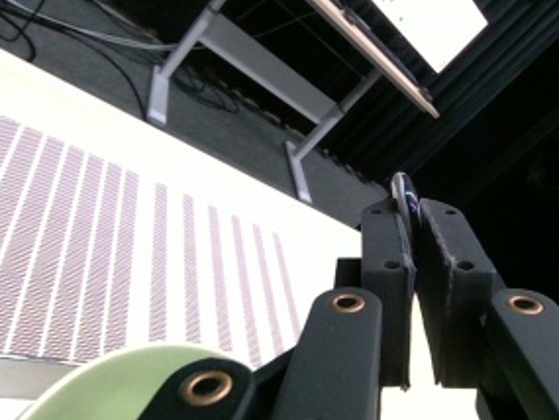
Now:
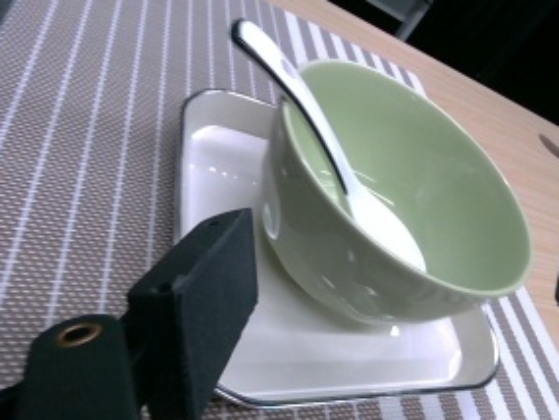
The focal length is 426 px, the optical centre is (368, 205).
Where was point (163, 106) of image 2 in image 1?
out of view
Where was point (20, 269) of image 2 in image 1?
out of view
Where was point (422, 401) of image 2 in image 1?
out of view
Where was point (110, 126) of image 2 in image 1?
out of view
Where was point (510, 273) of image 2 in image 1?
out of view
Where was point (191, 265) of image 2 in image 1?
on the gripper
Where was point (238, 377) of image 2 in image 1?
out of view
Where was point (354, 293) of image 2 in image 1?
out of view
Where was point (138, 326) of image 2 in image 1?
on the gripper
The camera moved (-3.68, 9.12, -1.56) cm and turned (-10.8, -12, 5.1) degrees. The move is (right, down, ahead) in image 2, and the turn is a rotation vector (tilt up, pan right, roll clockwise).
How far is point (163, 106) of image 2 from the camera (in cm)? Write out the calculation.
Same point in image 1: out of view, so can't triangulate
Depth by eye ≈ 20.7 cm
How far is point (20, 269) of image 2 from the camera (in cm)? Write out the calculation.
Same point in image 1: out of view, so can't triangulate
Depth by eye ≈ 13.0 cm
